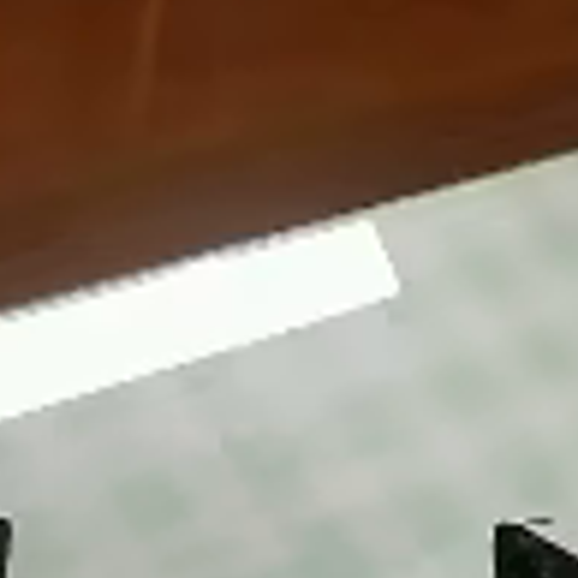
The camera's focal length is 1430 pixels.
the point at 372,336 range from camera (centimetres) ... 91
the point at 426,491 z-depth (centimetres) ... 84
measured depth of the point at 193,324 (centimetres) ... 88
the point at 312,473 depth (from camera) (centimetres) ... 82
point-to-point distance the point at 426,491–the point at 372,336 (centimetres) ... 12
the point at 569,414 z-depth (centimetres) ... 91
the point at 545,324 distance from lens (centimetres) ... 95
depth to the point at 396,408 (centimetres) ... 87
